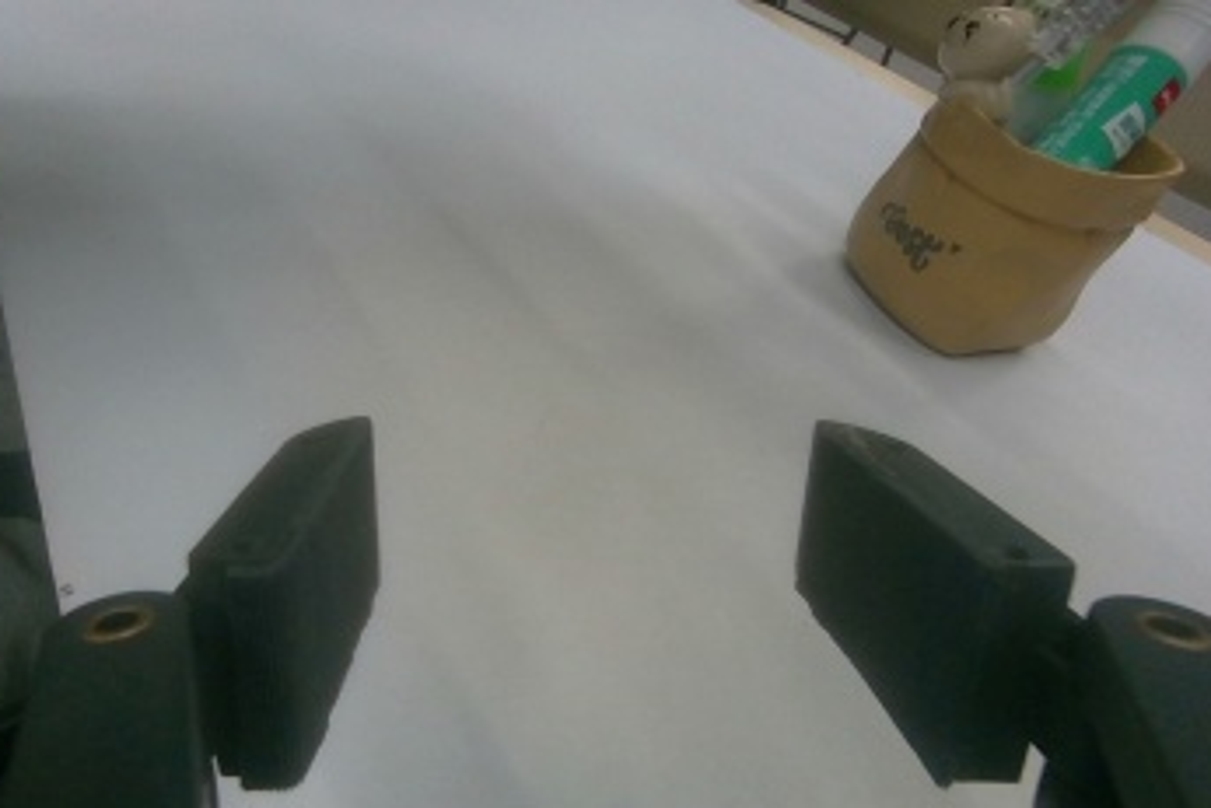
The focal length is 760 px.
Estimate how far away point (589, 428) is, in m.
0.228
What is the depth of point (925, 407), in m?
0.260
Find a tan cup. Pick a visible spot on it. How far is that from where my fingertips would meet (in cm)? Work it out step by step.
Where the fingertips would meet: at (580, 464), depth ≈ 11.2 cm
Tan cup: at (988, 225), depth ≈ 25.0 cm
Ahead = object depth - fingertip depth = 25.0 - 11.2 = 13.8 cm
Right of the fingertips ≈ 14.6 cm
Down from the fingertips ≈ -7.1 cm
Total distance = sqrt(ahead^2 + right^2 + down^2) = sqrt(13.8^2 + 14.6^2 + (-7.1)^2) = 21.3 cm
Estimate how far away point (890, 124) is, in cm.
44.0
